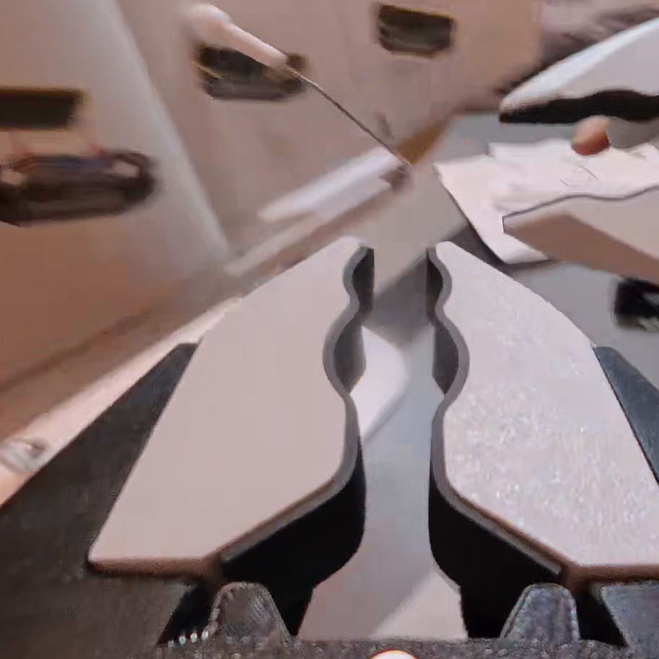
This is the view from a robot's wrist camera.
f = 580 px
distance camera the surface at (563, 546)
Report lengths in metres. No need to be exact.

Around 0.06 m

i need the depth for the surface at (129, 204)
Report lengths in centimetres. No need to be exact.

Around 16 cm

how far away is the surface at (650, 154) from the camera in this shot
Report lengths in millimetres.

Around 447 mm

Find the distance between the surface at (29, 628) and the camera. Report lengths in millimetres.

Around 63 mm

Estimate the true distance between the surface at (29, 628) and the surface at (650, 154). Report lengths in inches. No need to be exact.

Around 20 in

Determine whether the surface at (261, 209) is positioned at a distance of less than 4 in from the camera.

Nope

